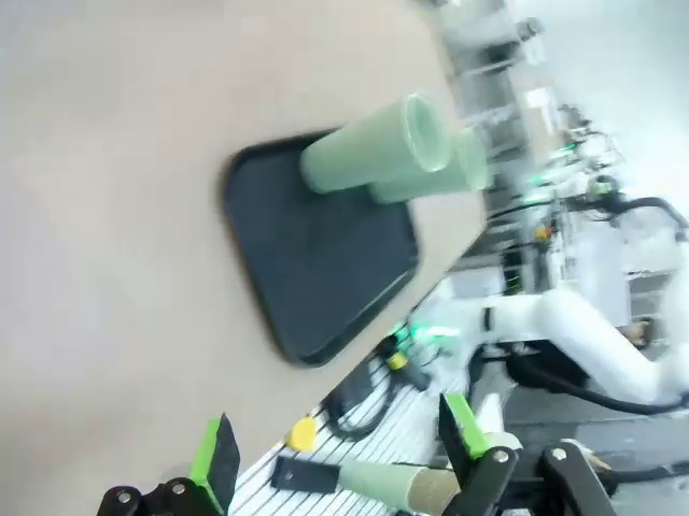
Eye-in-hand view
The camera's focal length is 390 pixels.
what's the real distance pixel (490, 500) to pixel (272, 426)
Tell me briefly.
Answer: Pixel (490, 500) and pixel (272, 426) sit about 36.3 centimetres from each other.
Is pixel (490, 500) nearer the camera than pixel (62, 373), or is it the reverse? Answer in a sentence.
Answer: Of pixel (62, 373) and pixel (490, 500), the one nearer the lens is pixel (490, 500).
Please verify whether the lens is less than 20 centimetres from pixel (143, 86). Return a boolean.
Answer: False
